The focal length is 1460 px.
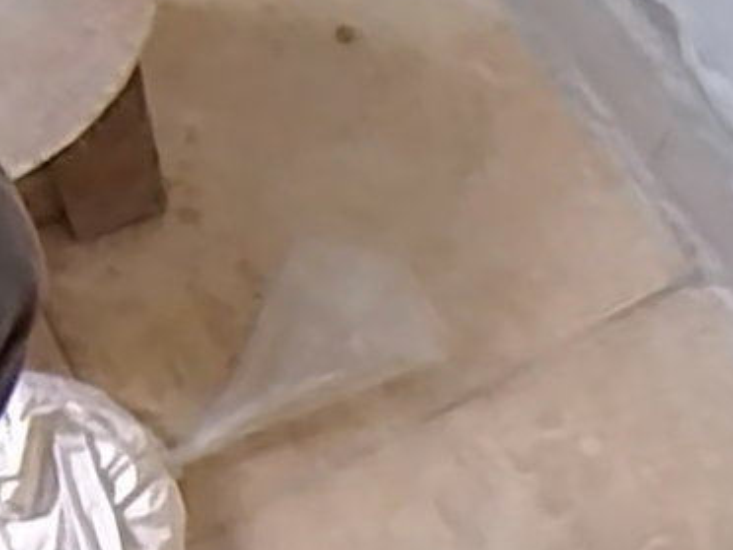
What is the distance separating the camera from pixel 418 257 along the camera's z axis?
739 mm

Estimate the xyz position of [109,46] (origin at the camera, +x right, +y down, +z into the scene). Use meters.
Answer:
(-0.108, -0.096, 0.603)

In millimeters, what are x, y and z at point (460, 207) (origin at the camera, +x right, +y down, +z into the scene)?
(48, -35, 757)

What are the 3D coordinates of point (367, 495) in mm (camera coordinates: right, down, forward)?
(0, 106, 707)

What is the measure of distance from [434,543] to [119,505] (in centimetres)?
15.2

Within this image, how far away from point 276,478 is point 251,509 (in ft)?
0.064

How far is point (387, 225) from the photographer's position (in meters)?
0.751

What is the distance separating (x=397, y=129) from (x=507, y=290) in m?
0.107

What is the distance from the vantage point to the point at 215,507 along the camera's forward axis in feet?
2.285

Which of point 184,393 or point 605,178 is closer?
point 184,393

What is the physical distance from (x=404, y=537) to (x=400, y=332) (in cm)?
9.8

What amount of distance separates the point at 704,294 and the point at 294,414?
0.714 ft

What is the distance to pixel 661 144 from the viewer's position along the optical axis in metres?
0.755

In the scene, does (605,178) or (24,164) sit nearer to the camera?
(24,164)

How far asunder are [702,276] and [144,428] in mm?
295

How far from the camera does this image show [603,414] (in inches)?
28.88

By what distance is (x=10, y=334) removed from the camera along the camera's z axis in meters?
0.436

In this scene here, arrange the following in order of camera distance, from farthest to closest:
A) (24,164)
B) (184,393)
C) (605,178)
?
(605,178)
(184,393)
(24,164)

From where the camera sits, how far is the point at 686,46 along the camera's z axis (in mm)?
717

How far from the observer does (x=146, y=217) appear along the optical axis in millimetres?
751

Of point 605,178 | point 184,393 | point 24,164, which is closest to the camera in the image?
point 24,164

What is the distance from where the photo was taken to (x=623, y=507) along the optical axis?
0.717m

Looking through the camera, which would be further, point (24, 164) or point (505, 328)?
point (505, 328)
